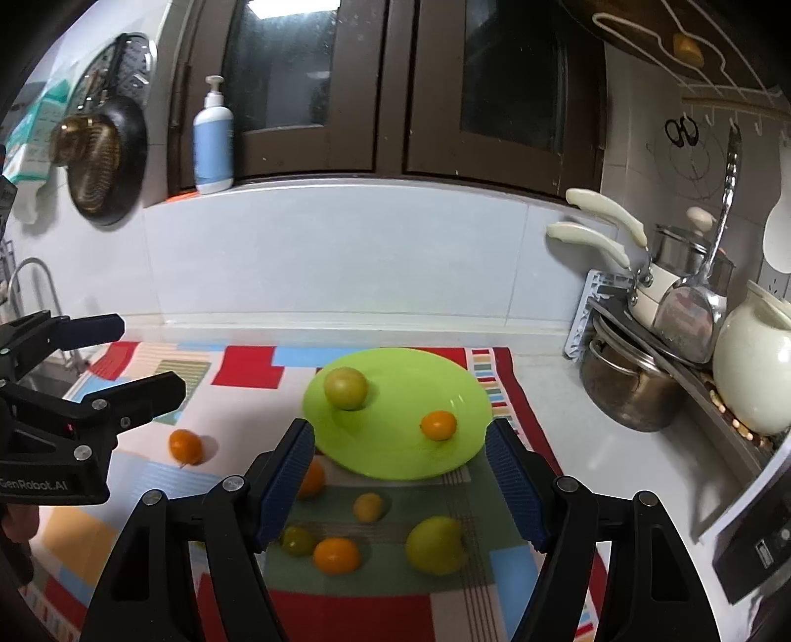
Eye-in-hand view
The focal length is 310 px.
Which one is more in the foreground, the large green fruit or the soap bottle?
Answer: The large green fruit
In this picture, how far from the camera is the small orange? [cm] No need to be exact.
Answer: 30 centimetres
The small orange — how wide is it in reality? [cm] No need to be exact.
Answer: 4 centimetres
Depth to the green plate, please. [cm] No need to be exact.
Answer: 29 centimetres
How much is the distance from the soap bottle at (214, 143) to the green plate at (396, 455)? [cm] No need to be exact.
Answer: 47 centimetres
